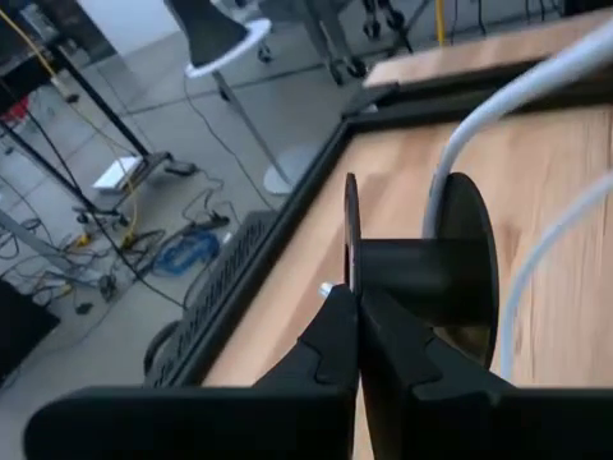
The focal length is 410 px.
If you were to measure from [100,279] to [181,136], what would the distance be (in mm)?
1415

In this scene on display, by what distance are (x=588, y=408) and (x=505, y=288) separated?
0.902 feet

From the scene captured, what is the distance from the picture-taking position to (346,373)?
0.061 m

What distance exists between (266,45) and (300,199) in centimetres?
356.4

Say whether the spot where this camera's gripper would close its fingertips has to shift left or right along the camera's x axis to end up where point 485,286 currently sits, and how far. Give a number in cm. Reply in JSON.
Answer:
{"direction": "right", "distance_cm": 3.7}

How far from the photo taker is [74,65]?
2350mm

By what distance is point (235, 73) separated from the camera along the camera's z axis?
141.32 inches

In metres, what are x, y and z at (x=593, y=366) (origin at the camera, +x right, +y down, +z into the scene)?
(0.161, 0.077, 0.224)

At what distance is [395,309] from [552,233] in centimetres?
25.4

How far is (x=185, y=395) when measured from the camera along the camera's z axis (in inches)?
1.36

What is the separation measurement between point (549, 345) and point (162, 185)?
2674mm

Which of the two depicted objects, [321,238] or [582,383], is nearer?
[582,383]

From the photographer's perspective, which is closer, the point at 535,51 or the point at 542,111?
the point at 542,111

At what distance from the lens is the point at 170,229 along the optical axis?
2.217 metres

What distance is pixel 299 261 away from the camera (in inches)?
15.83

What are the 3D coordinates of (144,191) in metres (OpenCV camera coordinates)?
(-1.061, -0.255, 2.751)

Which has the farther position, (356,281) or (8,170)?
(8,170)

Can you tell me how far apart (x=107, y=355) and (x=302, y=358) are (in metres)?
1.904

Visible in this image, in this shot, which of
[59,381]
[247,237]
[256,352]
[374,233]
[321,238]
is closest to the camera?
[256,352]

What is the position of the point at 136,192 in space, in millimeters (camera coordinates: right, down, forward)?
(-1095, -241, 2689)

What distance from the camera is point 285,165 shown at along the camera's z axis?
2.072m

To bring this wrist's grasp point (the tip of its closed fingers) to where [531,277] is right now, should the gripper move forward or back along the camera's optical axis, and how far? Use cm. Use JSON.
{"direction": "forward", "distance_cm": 16.8}

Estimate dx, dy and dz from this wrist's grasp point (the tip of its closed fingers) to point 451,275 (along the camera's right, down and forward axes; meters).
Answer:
(0.028, -0.007, 0.008)

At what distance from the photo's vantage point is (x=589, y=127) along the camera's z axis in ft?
1.136

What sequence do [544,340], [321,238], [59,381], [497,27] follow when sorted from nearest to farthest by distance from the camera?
[544,340]
[321,238]
[59,381]
[497,27]

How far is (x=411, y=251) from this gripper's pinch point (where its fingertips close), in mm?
27

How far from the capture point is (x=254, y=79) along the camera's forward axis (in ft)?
10.805
